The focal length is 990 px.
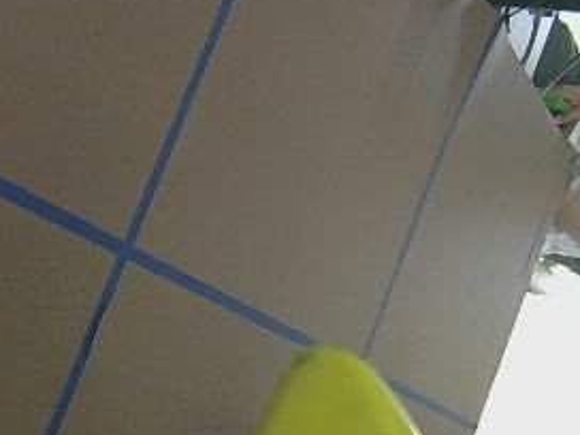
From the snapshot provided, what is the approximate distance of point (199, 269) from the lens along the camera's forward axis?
0.741 metres

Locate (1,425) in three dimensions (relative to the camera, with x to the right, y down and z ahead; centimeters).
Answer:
(-18.1, 13.0, 60.7)

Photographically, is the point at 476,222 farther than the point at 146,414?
Yes

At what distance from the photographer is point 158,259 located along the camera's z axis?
0.700m

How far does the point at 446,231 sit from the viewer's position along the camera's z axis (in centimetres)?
109.7

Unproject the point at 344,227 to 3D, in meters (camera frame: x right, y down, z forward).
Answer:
(0.050, 0.009, 0.910)

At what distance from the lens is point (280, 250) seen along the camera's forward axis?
83.0cm

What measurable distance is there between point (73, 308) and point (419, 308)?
0.525m

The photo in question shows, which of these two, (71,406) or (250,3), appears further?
(250,3)

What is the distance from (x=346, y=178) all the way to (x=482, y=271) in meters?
0.376

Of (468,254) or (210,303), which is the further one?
(468,254)

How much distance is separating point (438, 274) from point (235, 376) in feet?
1.187

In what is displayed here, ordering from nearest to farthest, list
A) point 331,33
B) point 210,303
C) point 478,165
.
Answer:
1. point 210,303
2. point 331,33
3. point 478,165

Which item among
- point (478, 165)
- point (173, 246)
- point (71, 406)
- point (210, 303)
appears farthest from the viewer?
point (478, 165)

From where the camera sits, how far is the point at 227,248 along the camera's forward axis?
76.6 centimetres

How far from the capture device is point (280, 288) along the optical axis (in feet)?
2.766

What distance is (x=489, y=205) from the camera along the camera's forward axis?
3.856 feet

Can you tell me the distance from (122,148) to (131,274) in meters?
0.090

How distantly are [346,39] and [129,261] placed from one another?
289mm

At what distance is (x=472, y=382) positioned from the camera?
1269 mm

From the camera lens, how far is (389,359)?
3.444 feet

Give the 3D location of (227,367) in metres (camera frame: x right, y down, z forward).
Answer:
(-0.051, 0.123, 0.803)

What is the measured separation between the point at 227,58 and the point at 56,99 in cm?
16.2
